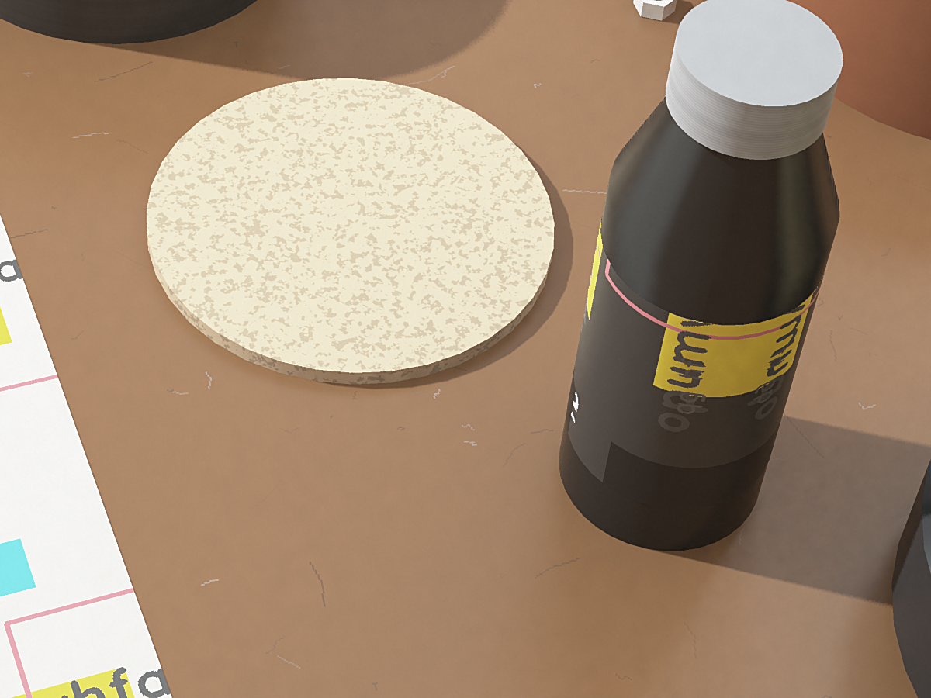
The coaster near (x=350, y=230) sits 0.536 m from the camera.
The surface at (x=841, y=235) lies at roughly 0.554 m from the camera.
The distance between the lens and the bottle near (x=704, y=279) is 0.425 m.
The surface at (x=375, y=233) has a depth from the camera of 0.536 m.
The distance from the camera to the surface at (x=215, y=16) is 0.583 m.
In this image, the depth of the surface at (x=865, y=523) is roughly 0.497 m.
